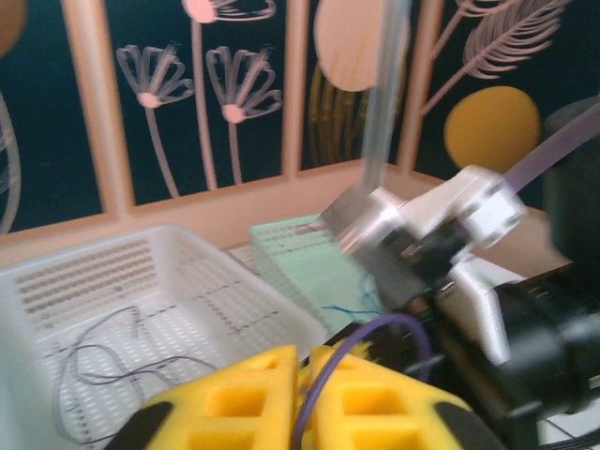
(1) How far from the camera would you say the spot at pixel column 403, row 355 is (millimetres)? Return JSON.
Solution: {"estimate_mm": 153}
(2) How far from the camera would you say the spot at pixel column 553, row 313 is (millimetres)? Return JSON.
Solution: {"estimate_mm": 154}
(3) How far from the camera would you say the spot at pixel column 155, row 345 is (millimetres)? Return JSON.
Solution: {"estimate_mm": 476}
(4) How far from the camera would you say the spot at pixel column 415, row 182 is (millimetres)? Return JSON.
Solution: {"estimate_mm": 876}
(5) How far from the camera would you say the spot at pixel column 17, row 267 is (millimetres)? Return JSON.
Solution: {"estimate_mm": 445}
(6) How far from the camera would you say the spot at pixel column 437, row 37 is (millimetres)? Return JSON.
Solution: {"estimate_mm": 748}
